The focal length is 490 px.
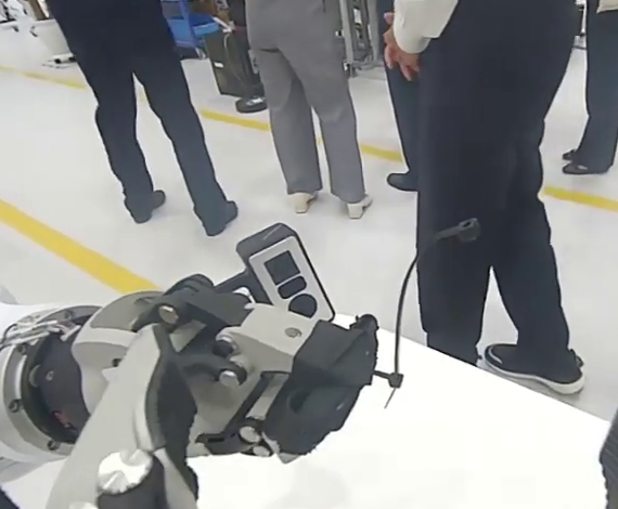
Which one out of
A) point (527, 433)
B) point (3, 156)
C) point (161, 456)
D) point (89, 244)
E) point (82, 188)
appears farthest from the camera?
point (3, 156)

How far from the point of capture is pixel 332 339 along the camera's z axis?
178mm

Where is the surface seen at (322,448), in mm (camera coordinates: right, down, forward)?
(18, 203, 491)

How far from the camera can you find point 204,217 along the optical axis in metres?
2.25

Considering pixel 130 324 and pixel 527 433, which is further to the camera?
pixel 527 433

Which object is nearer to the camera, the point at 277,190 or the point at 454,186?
the point at 454,186

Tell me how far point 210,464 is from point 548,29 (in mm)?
785

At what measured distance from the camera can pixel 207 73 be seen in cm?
467.2

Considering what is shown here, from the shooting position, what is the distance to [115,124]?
2.21 metres

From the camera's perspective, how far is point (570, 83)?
3.27 meters

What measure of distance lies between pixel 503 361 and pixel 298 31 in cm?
141.9

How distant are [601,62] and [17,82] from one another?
4796mm

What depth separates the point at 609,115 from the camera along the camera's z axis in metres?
2.03

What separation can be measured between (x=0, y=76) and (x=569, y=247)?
526.2 centimetres

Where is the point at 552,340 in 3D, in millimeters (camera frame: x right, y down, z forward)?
(660, 234, 1188)

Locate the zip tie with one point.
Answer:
(400,317)

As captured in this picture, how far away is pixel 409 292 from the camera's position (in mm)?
1752

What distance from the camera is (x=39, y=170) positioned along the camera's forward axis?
3159 mm
